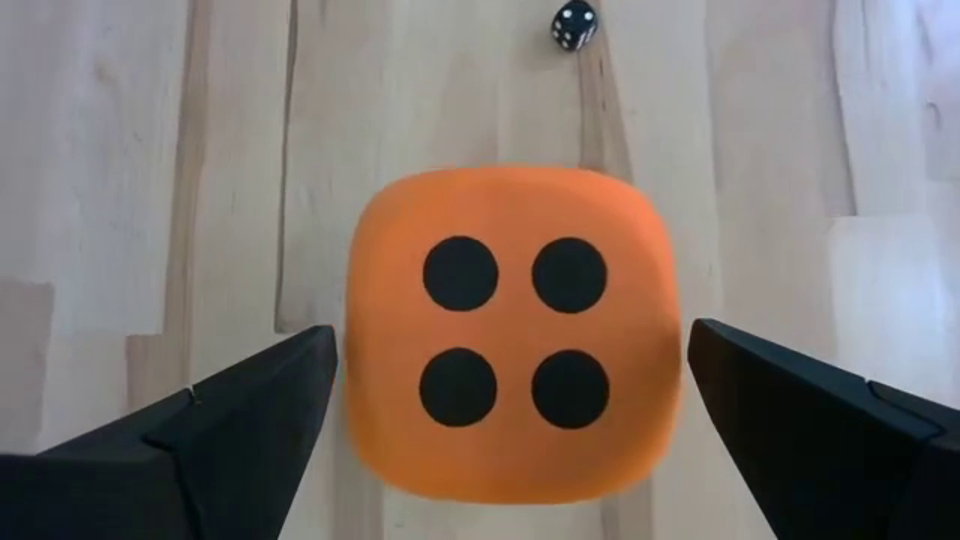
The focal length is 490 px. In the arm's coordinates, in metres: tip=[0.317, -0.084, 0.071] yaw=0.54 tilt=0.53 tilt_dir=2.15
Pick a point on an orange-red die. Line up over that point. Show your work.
Orange-red die: pixel (515, 317)
Going straight down, the gripper lands at: (524, 350)
Offset right in the picture ≈ -0.003 m
Offset up in the picture ≈ 0.007 m
Picture right, in the arm's axes = (cos(yaw), sin(yaw)) = (cos(0.54), sin(0.54)) = (0.858, 0.514)
Picture up, in the arm's axes = (-sin(yaw), cos(yaw)) = (-0.514, 0.858)
Move = offset right × picture right + offset up × picture up = -0.003 × (0.858, 0.514) + 0.007 × (-0.514, 0.858) = (-0.006, 0.004) m
Goal = tip + move = (0.317, -0.084) + (-0.006, 0.004) = (0.311, -0.080) m
Distance to move = √((-0.006)² + 0.004²) = 0.007 m
Lined up before the move (within 0.02 m)? 0.007 < 0.02, so yes
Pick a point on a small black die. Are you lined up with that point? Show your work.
Small black die: pixel (575, 38)
Going straight down, the gripper lands at: (524, 350)
Offset right in the picture ≈ 0.026 m
Offset up in the picture ≈ 0.123 m
Picture right, in the arm's axes = (cos(yaw), sin(yaw)) = (cos(0.54), sin(0.54)) = (0.858, 0.514)
Picture up, in the arm's axes = (-sin(yaw), cos(yaw)) = (-0.514, 0.858)
Move = offset right × picture right + offset up × picture up = 0.026 × (0.858, 0.514) + 0.123 × (-0.514, 0.858) = (-0.041, 0.119) m
Goal = tip + move = (0.317, -0.084) + (-0.041, 0.119) = (0.276, 0.035) m
Distance to move = √((-0.041)² + 0.119²) = 0.126 m
Lined up (within 0.02 m)? 0.126 ≥ 0.02, so no
